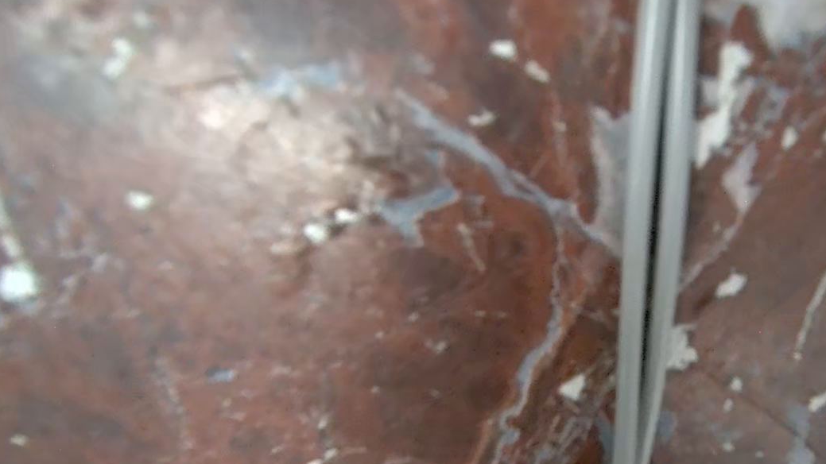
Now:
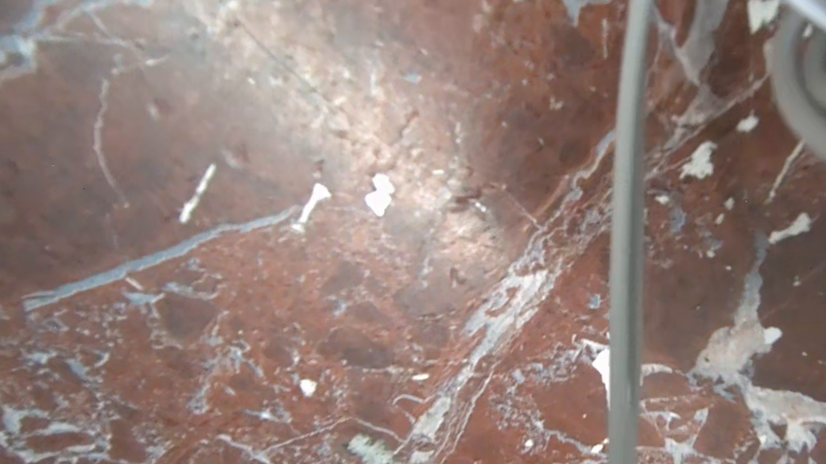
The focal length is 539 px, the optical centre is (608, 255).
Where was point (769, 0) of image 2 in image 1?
[710, 116]
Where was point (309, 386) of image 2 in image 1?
out of view
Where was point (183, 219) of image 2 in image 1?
out of view
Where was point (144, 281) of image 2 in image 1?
out of view
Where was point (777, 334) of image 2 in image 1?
out of view
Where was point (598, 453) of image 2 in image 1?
out of view
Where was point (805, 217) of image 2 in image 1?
out of view
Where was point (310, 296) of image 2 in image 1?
out of view
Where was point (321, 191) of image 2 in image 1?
out of view
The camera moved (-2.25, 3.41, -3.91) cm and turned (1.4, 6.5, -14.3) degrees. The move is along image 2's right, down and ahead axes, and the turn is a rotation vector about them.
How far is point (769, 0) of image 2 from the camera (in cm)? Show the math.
Same point in image 1: (710, 116)
Lens distortion: small, but non-square pixels can throw off triangulation
Depth ≈ 10.1 cm
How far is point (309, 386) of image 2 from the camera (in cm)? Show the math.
Same point in image 1: out of view, so can't triangulate
Depth ≈ 13.5 cm
